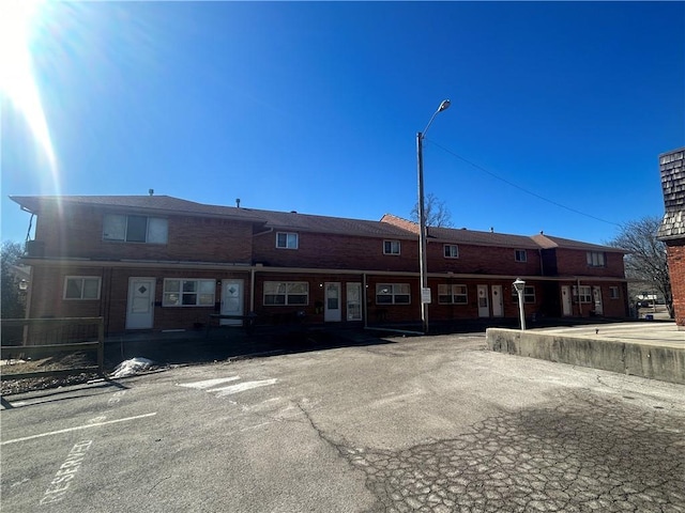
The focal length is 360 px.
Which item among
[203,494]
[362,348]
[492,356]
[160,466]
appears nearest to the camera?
[203,494]

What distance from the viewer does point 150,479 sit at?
348cm

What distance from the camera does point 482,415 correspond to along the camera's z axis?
16.0 ft

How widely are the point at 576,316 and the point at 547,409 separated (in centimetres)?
2637

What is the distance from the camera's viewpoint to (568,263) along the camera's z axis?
1111 inches

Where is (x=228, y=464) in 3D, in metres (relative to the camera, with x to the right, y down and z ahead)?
(-1.17, 2.14, 3.71)

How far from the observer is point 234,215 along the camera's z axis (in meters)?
17.9

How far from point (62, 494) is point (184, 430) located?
5.13 ft

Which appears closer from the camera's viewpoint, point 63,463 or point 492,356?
point 63,463

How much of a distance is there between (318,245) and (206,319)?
7.54 m

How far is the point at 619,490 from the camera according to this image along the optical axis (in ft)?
9.64

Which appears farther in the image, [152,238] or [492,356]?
[152,238]

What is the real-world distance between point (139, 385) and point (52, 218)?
450 inches

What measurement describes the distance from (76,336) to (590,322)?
87.6ft

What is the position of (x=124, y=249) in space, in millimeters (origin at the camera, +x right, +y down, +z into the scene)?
(-9704, -310, 16062)

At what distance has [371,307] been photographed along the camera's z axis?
69.8 feet

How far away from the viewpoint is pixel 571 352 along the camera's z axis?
8.12 meters

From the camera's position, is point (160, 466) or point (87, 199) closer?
point (160, 466)

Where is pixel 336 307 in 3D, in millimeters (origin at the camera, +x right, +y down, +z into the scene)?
(-335, 2891, 20500)

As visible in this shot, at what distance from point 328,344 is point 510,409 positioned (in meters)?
8.81

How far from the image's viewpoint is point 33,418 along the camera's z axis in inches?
227

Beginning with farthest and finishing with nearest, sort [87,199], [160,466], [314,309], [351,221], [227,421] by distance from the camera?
[351,221] → [314,309] → [87,199] → [227,421] → [160,466]

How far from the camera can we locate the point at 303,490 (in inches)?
124
